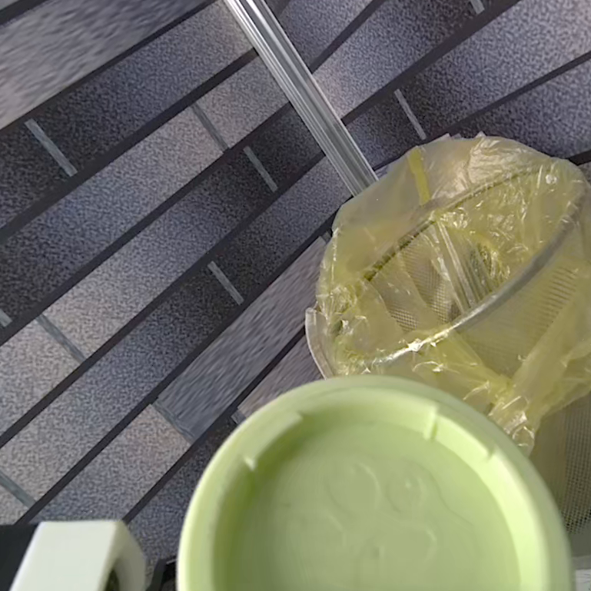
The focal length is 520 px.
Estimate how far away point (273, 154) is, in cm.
79.5
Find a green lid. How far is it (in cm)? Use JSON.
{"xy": [373, 563], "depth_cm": 11.3}
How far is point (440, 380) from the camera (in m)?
0.332
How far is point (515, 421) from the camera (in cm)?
31.6
